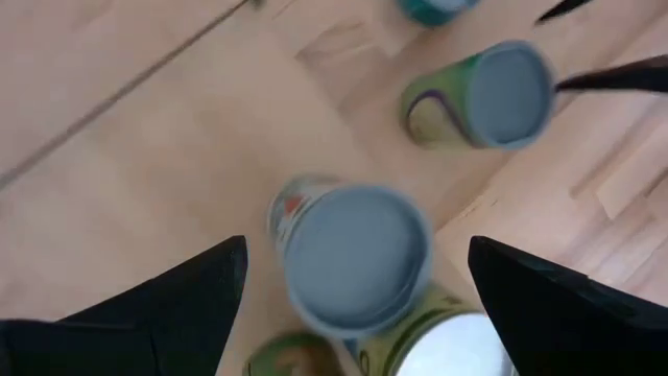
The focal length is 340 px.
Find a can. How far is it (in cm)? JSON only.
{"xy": [297, 354], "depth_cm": 19.7}
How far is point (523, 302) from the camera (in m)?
0.081
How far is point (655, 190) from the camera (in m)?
0.363
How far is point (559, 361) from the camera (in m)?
0.071
